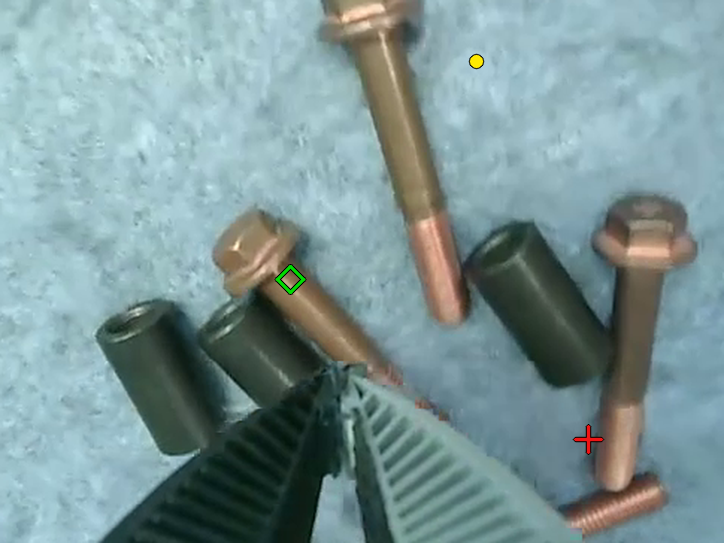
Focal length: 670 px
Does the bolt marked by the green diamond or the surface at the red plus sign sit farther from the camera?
Given the bolt marked by the green diamond and the surface at the red plus sign, the farther one from the lens is the surface at the red plus sign.

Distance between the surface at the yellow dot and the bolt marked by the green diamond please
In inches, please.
The Euclidean distance from the surface at the yellow dot to the bolt marked by the green diamond measures 2.3 inches.

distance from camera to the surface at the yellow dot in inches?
The estimated depth of the surface at the yellow dot from the camera is 5.4 inches.

